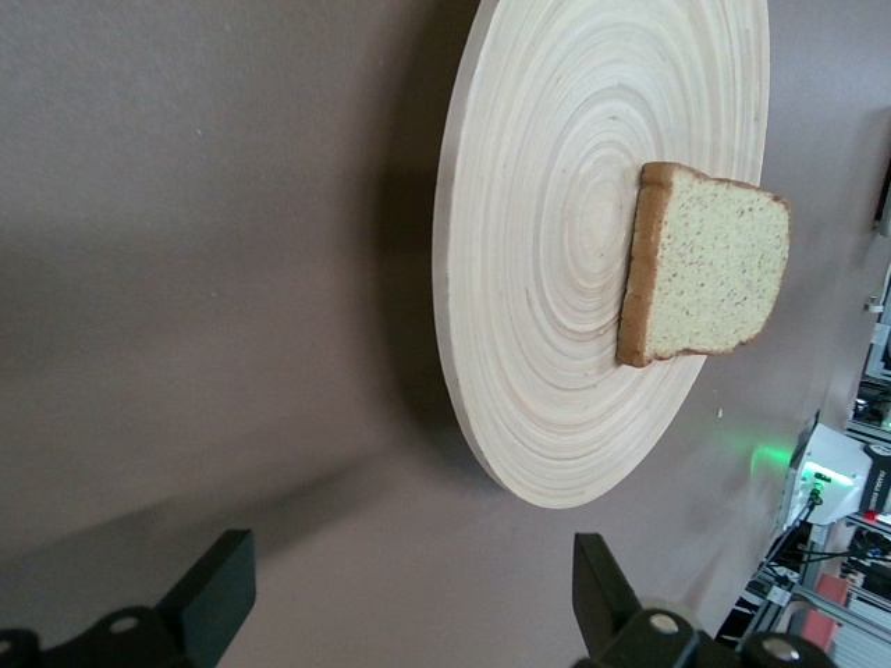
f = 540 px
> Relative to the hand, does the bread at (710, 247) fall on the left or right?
right
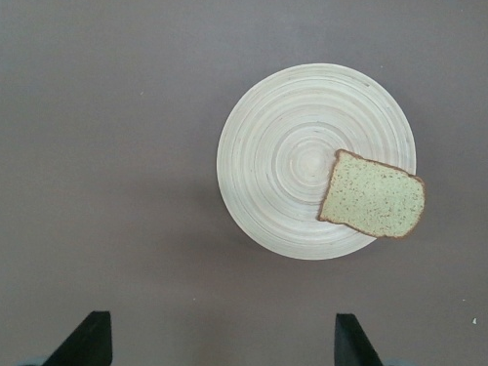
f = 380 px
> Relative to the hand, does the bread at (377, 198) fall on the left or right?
right
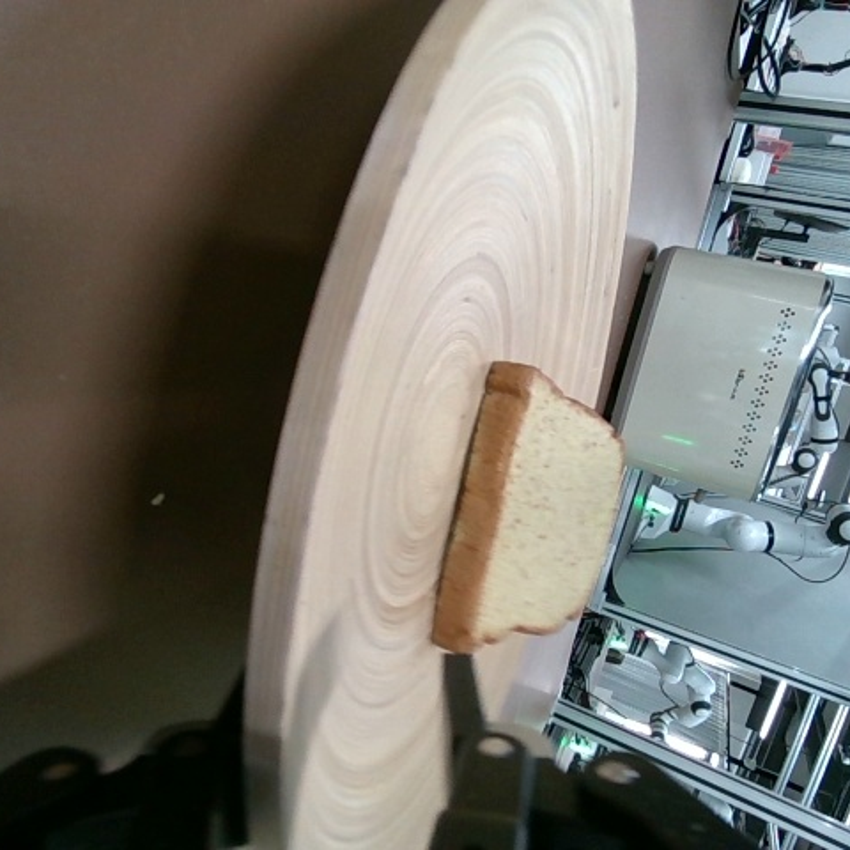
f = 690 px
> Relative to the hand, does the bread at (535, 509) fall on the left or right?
right
